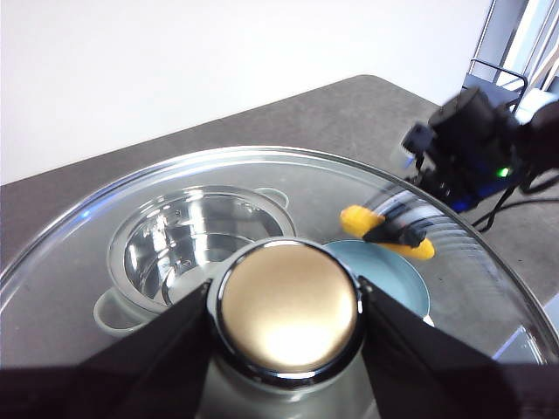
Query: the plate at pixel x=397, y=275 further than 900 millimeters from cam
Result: No
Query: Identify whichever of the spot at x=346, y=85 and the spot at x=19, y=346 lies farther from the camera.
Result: The spot at x=346, y=85
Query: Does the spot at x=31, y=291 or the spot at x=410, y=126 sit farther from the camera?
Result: The spot at x=410, y=126
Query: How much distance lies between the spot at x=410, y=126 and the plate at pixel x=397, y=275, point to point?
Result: Approx. 523 millimeters
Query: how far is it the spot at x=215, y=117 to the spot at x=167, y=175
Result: Approx. 841 millimeters
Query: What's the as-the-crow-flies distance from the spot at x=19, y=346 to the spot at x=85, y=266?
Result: Approx. 43 millimeters
